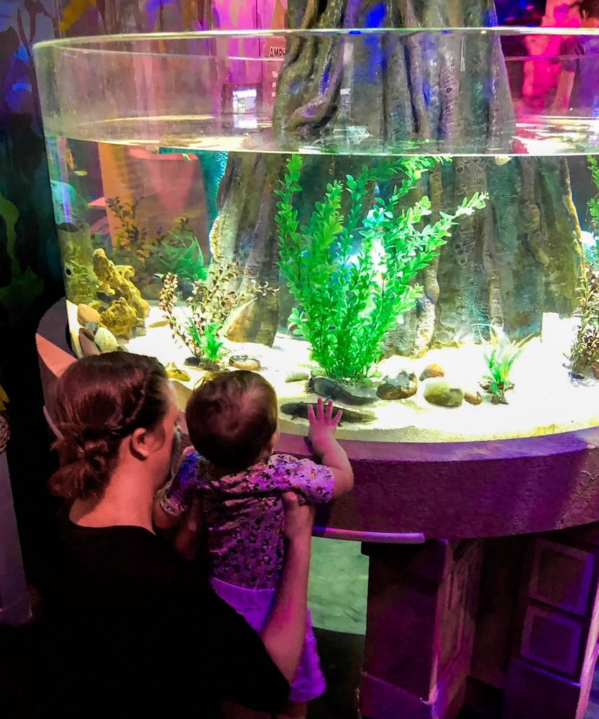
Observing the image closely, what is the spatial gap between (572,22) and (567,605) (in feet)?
9.54

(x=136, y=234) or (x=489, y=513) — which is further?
(x=136, y=234)

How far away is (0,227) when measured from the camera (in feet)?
9.37

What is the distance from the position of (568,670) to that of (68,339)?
2288mm

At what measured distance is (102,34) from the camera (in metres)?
3.40

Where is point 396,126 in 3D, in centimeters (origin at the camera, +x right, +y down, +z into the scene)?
(37, -89, 240)

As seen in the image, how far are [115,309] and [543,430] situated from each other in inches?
68.1

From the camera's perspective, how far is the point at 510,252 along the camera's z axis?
2555 mm

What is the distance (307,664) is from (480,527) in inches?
25.0

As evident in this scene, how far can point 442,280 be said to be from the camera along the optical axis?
2.57m

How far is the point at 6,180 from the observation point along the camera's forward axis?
2.86 meters

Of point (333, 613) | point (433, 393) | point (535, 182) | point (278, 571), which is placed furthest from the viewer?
point (333, 613)

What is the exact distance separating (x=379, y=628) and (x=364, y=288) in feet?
3.78

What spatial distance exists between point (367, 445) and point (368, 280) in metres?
0.59

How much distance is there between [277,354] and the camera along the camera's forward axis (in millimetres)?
2516

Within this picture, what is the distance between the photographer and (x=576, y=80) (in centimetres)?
222

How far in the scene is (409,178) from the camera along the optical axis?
2180 millimetres

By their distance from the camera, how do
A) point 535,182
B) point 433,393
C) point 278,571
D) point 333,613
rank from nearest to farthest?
point 278,571 → point 433,393 → point 535,182 → point 333,613

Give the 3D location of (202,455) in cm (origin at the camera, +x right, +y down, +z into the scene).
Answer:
(-24, 24, 157)

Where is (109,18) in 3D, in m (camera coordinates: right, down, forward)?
(-1.02, -1.83, 3.37)

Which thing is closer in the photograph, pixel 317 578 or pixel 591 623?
pixel 591 623

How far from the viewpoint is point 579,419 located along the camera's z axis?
2.05 m

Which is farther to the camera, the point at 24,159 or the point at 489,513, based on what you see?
the point at 24,159
